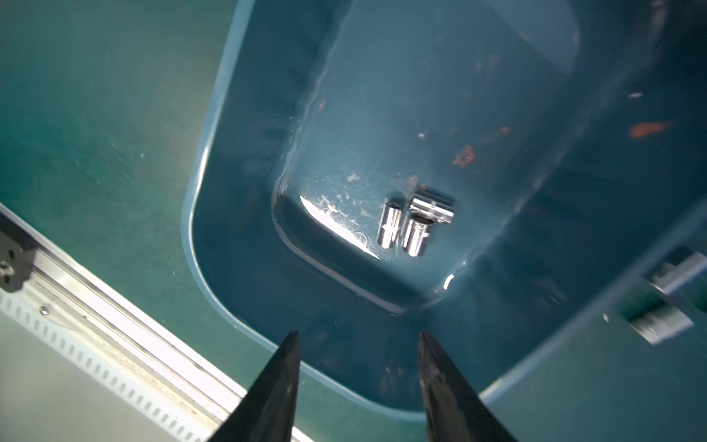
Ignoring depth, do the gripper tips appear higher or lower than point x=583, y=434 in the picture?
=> Higher.
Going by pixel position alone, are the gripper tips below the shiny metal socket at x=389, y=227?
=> Yes.
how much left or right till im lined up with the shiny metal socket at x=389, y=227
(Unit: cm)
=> 2.3 centimetres to the right.
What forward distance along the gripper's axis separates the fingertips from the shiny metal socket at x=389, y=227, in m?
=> 0.079 metres.
